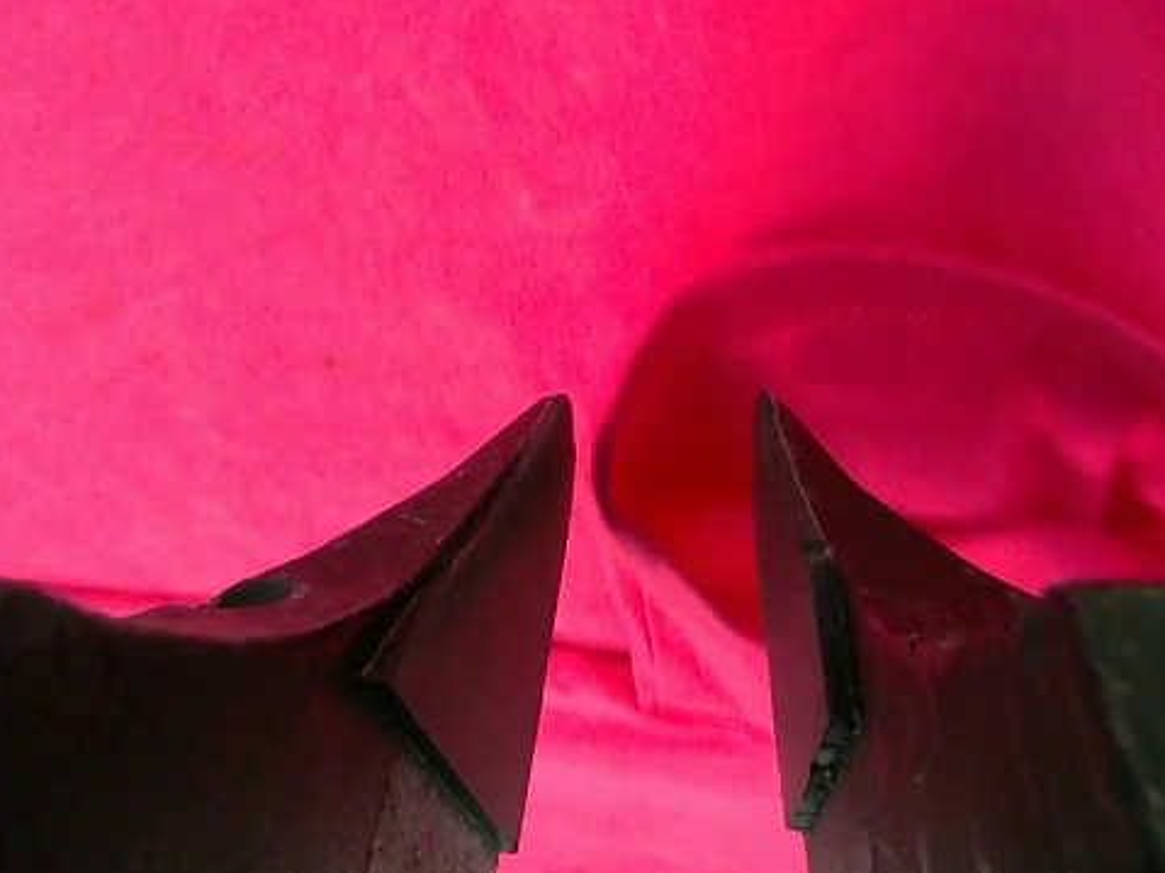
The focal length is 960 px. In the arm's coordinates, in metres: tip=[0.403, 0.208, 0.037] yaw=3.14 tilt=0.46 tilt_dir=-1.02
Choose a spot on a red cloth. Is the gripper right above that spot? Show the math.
Red cloth: pixel (378, 86)
Where the gripper would land: (692, 357)
Offset right in the picture ≈ -0.054 m
Offset up in the picture ≈ 0.044 m
Picture right, in the arm's axes = (cos(yaw), sin(yaw)) = (cos(3.14), sin(3.14)) = (-1.000, 0.002)
Picture up, in the arm's axes = (-sin(yaw), cos(yaw)) = (-0.002, -1.000)
Move = offset right × picture right + offset up × picture up = -0.054 × (-1.000, 0.002) + 0.044 × (-0.002, -1.000) = (0.054, -0.044) m
Target = tip + move = (0.403, 0.208) + (0.054, -0.044) = (0.457, 0.164) m
Distance to move = √(0.054² + (-0.044)²) = 0.070 m
Lined up (within 0.02 m)? 0.070 ≥ 0.02, so no
